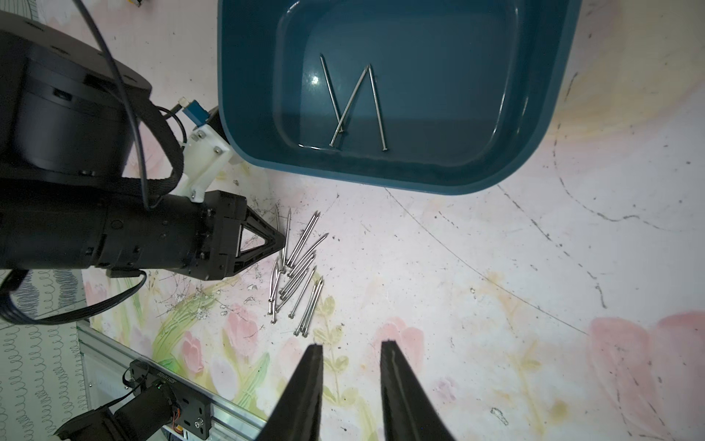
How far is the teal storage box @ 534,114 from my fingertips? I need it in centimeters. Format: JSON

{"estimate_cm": 15.9}

